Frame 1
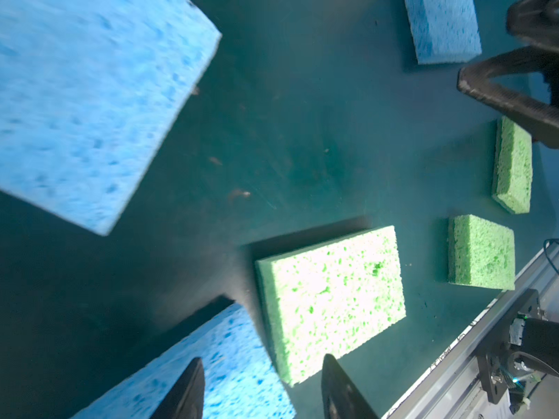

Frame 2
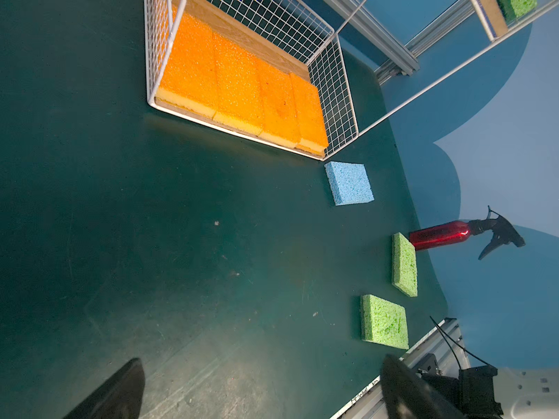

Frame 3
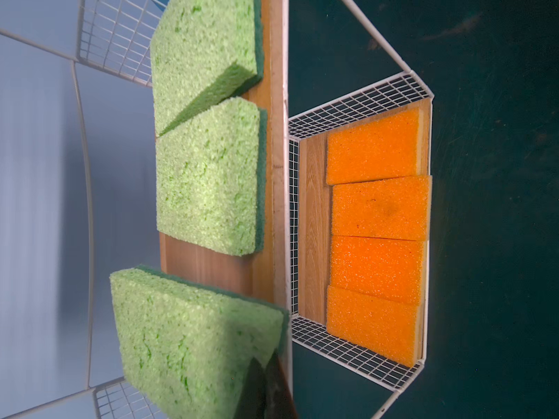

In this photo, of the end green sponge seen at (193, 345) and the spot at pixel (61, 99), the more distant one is the spot at pixel (61, 99).
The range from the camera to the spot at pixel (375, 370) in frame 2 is 15.0 inches.
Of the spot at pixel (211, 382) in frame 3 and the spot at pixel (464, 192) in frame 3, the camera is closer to the spot at pixel (211, 382) in frame 3.
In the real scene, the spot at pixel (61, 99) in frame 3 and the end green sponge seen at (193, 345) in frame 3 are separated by 15.4 inches, point to point.
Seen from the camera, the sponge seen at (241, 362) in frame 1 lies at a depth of 4.7 inches.
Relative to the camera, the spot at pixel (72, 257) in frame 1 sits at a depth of 3.9 inches.
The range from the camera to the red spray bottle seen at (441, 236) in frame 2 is 22.8 inches.
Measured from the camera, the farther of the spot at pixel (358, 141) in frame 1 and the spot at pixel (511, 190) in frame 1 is the spot at pixel (511, 190) in frame 1.
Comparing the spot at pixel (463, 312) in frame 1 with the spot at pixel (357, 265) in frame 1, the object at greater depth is the spot at pixel (463, 312) in frame 1.
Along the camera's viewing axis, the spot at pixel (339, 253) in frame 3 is 13.3 inches out.
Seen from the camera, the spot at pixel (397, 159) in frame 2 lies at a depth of 28.5 inches.
